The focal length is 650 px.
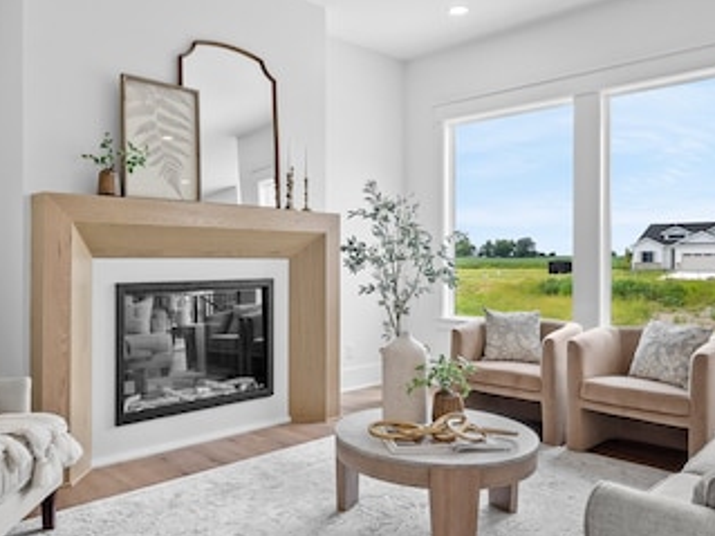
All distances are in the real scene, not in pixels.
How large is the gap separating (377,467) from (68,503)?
1.53m

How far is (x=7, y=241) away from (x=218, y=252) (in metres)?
1.19

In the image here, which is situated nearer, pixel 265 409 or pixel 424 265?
pixel 424 265

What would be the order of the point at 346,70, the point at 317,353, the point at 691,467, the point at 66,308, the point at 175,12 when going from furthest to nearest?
the point at 346,70
the point at 317,353
the point at 175,12
the point at 66,308
the point at 691,467

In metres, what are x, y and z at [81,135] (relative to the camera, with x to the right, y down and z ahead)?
(-1.47, -0.71, 3.41)

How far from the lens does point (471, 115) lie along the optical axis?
555cm

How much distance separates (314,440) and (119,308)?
55.6 inches

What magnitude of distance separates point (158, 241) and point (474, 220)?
2993mm

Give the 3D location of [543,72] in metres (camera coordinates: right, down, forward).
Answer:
(1.43, -1.51, 5.00)

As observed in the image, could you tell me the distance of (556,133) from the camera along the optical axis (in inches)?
202

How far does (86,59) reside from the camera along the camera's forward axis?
11.2 ft

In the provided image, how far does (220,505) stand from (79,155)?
6.31 feet

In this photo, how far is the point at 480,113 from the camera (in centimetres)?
546

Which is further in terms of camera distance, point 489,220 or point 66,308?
point 489,220

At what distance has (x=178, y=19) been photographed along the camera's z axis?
3826mm

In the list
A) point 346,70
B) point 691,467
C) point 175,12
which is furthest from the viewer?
point 346,70

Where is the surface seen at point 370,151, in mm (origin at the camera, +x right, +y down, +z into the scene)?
(113, -1044, 5735)

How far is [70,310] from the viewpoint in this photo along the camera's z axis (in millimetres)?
3236

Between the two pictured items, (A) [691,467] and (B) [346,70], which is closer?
(A) [691,467]

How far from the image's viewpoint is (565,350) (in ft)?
13.3

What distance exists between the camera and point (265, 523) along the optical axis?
2785 mm

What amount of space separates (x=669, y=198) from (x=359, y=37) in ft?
8.90

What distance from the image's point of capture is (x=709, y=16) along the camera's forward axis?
4.14 m
